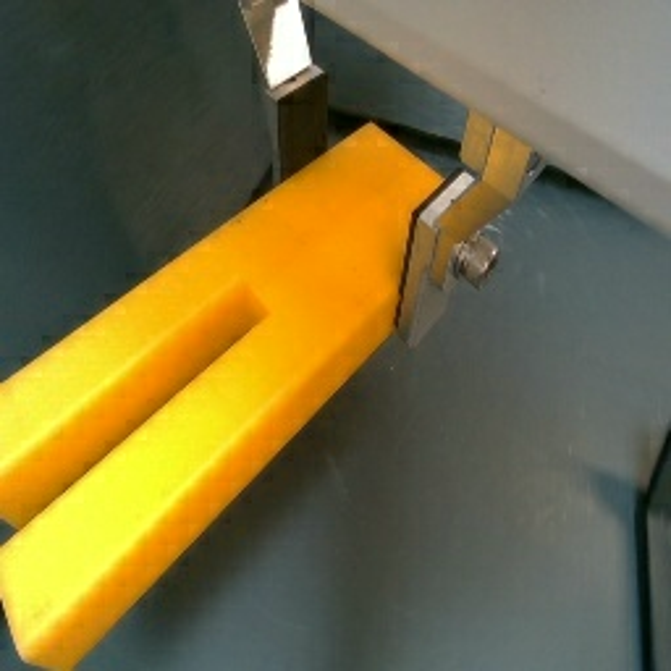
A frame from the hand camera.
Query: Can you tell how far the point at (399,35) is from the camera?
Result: The camera is 6.5 centimetres from the point at (399,35).
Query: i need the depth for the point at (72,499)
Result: 8.8 centimetres.
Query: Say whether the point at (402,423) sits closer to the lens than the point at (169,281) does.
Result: No.
